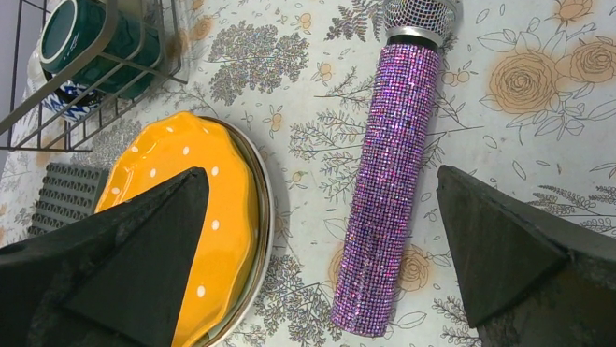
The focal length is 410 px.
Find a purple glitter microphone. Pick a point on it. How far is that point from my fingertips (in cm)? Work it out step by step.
Where the fingertips would meet: pixel (321, 177), depth ≈ 14.9 cm
Purple glitter microphone: pixel (417, 6), depth ≈ 25.7 cm
Ahead = object depth − fingertip depth = 25.7 − 14.9 = 10.8 cm
Right of the fingertips ≈ 6.1 cm
Down from the fingertips ≈ -9.5 cm
Straight-line distance = √(ahead² + right² + down²) = √(10.8² + 6.1² + (-9.5)²) = 15.6 cm
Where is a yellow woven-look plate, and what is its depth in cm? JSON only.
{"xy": [183, 141], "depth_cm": 36.2}
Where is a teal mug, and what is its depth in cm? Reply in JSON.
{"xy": [73, 26], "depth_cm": 36.5}
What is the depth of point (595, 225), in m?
0.219
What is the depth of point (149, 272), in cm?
10.1
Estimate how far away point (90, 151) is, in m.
0.500
